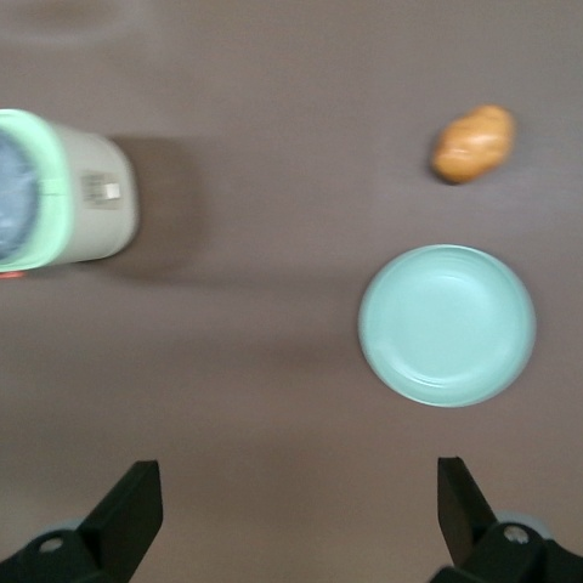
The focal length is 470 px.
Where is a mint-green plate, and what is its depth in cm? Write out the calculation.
Pixel: (447, 318)
Edges: (358, 326), (535, 326)
Size in the image = 535 − 358 = 177 px
Physical size ≈ 21.4 cm
Distance from the camera = focal length × physical size ÷ size in the image = 470 × 21.4 ÷ 177 = 56.8 cm
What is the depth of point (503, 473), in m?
0.60
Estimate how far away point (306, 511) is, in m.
0.66
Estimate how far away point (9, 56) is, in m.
0.62
